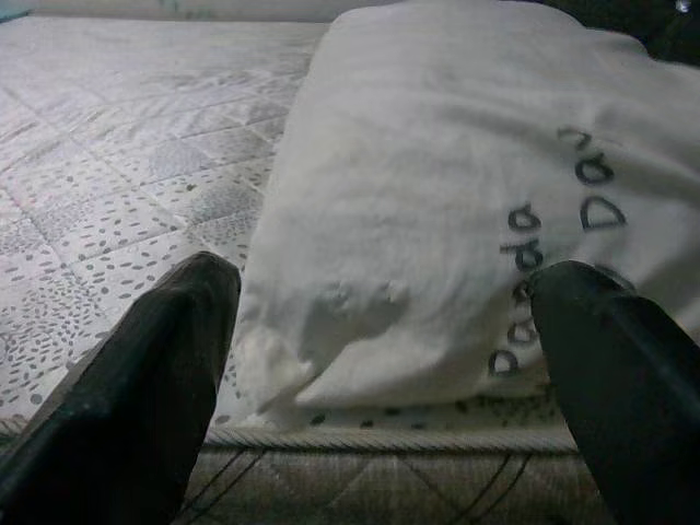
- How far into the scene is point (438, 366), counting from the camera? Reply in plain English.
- Along the camera's viewing axis, point (438, 366) is 0.220 metres out.
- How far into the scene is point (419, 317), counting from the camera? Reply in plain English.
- Along the camera's viewing axis, point (419, 317) is 0.220 metres out.
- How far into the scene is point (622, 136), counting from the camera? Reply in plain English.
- Along the camera's viewing axis, point (622, 136) is 0.219 metres out.
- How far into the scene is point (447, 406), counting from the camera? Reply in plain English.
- Along the camera's viewing axis, point (447, 406) is 0.249 metres out.
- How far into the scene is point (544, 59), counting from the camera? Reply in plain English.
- Along the camera's viewing axis, point (544, 59) is 0.280 metres out.
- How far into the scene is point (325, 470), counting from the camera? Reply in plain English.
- Along the camera's viewing axis, point (325, 470) is 0.236 metres out.
